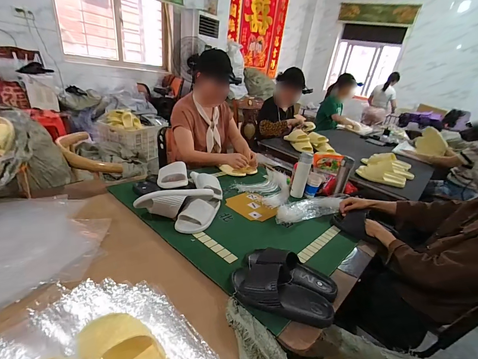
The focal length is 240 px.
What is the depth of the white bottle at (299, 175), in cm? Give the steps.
Opposite edges: (306, 152), (294, 197)
Physical span ≈ 23.4 cm
Span in the image = sqrt((306 - 294)^2 + (197 - 152)^2) = 47 px
Distance from the camera = focal length * physical span / span in the image = 240 * 23.4 / 47 = 119.5 cm
